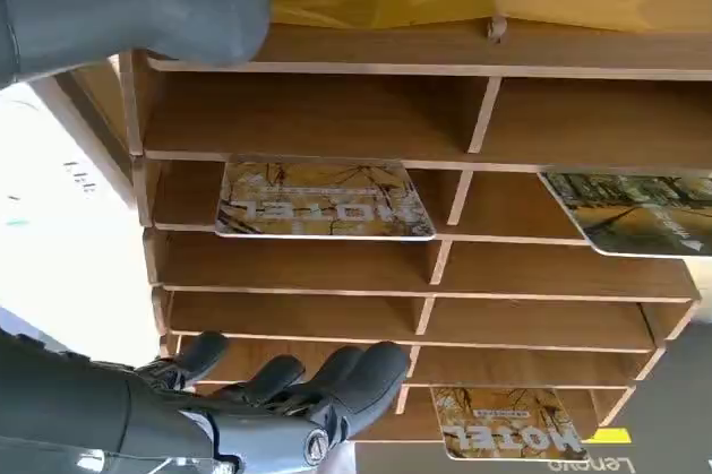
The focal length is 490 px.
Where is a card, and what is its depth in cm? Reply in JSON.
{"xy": [284, 200], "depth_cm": 12.9}
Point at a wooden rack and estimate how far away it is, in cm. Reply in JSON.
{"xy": [514, 310], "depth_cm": 20.2}
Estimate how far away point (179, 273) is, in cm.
18.1
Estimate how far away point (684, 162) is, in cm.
14.7
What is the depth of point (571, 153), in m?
0.149
